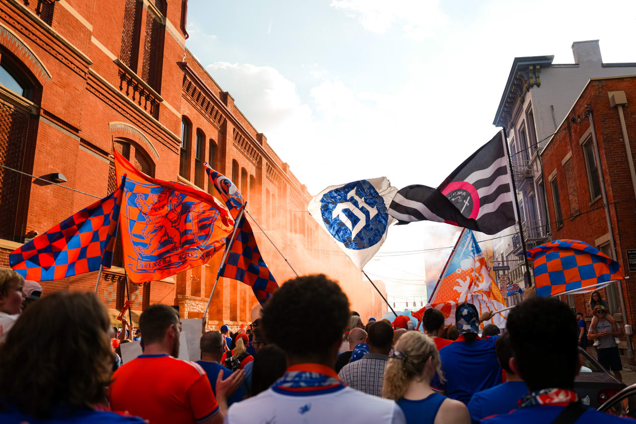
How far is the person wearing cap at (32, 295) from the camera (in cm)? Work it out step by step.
Edges: (25, 280), (25, 308)
True size: about 26.4 cm
Size in the image = 308 - 280 = 28 px
Focal length: about 470 px
Distance = focal length * true size / size in the image = 470 * 26.4 / 28 = 443.1 cm
